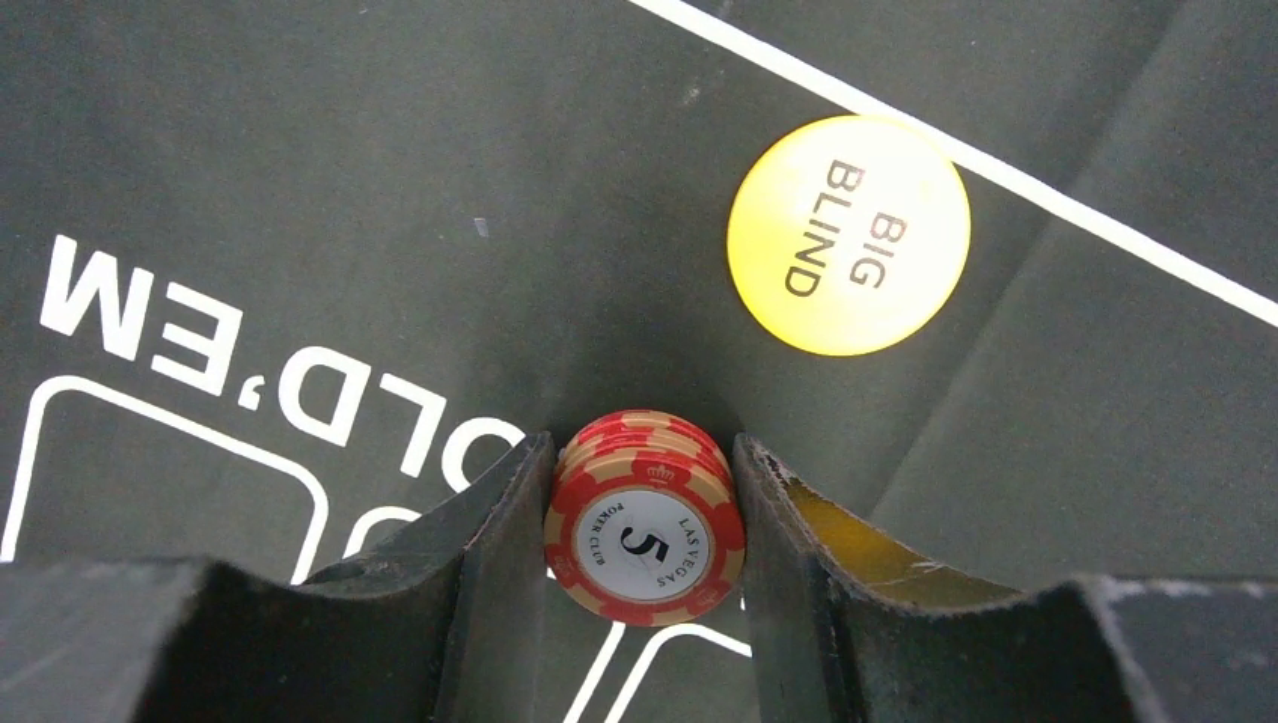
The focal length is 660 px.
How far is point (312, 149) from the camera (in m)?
0.134
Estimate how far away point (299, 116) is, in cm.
13.2
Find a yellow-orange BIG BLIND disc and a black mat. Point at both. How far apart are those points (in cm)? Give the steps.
Yellow-orange BIG BLIND disc: pixel (849, 234), depth ≈ 13.3 cm
Black mat: pixel (302, 181), depth ≈ 13.6 cm
Gap in the image plane ≈ 11.4 cm
Depth gap = 13.6 - 13.3 = 0.3 cm
Straight-line distance = √(gap in the image plane² + depth gap²) = √(11.4² + 0.3²) = 11.4 cm
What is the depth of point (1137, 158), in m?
0.133
